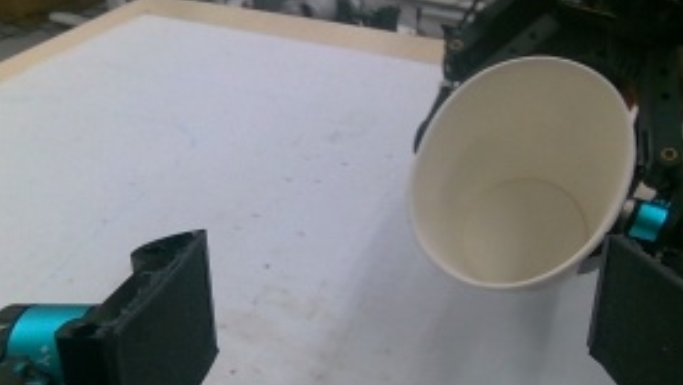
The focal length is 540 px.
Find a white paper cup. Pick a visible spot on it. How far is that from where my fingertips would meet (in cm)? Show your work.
Where the fingertips would meet: pixel (400, 293), depth ≈ 11.4 cm
White paper cup: pixel (523, 166), depth ≈ 18.6 cm
Forward = object depth − fingertip depth = 18.6 − 11.4 = 7.2 cm
Right of the fingertips ≈ 4.9 cm
Down from the fingertips ≈ -3.9 cm
Total distance = √(forward² + right² + down²) = √(7.2² + 4.9² + (-3.9)²) = 9.5 cm
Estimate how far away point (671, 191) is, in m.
0.188
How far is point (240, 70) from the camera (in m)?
0.474
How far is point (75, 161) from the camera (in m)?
0.358
